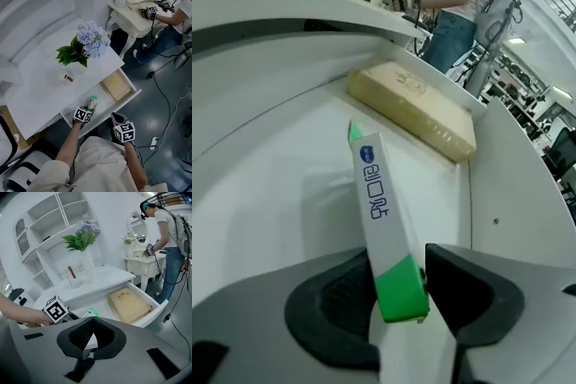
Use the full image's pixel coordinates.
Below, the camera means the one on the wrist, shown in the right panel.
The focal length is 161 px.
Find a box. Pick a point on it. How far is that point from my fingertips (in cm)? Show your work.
Where the fingertips would meet: pixel (407, 244), depth ≈ 11.0 cm
Box: pixel (376, 210), depth ≈ 9.0 cm
Ahead = object depth − fingertip depth = 9.0 − 11.0 = -2.0 cm
Right of the fingertips ≈ -2.0 cm
Down from the fingertips ≈ -3.1 cm
Total distance = √(ahead² + right² + down²) = √((-2.0)² + (-2.0)² + (-3.1)²) = 4.2 cm
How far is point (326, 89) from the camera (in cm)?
22.0
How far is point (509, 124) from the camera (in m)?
0.23
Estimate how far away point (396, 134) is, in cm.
23.4
